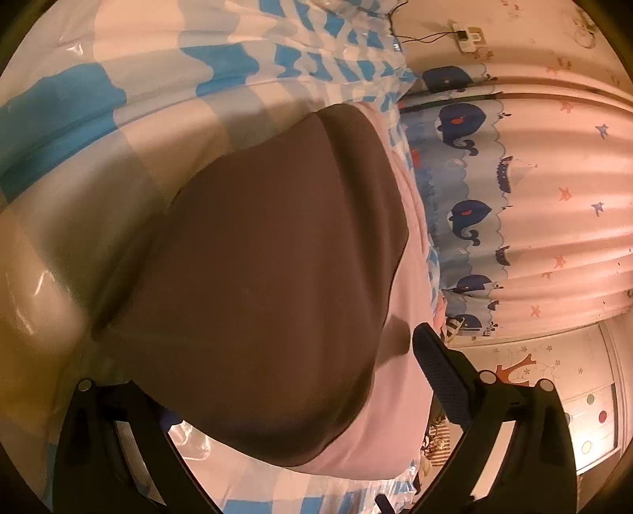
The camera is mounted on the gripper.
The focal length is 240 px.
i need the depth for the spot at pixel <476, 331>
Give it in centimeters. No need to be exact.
about 148 cm
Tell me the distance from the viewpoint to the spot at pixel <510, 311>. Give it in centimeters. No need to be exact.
about 124 cm
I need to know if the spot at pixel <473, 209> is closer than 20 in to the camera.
nope
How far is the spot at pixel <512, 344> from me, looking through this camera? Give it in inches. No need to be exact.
about 57 in
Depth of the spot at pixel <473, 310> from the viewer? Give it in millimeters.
about 1361 mm
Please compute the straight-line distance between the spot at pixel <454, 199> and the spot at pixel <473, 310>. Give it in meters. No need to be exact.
about 0.84 m
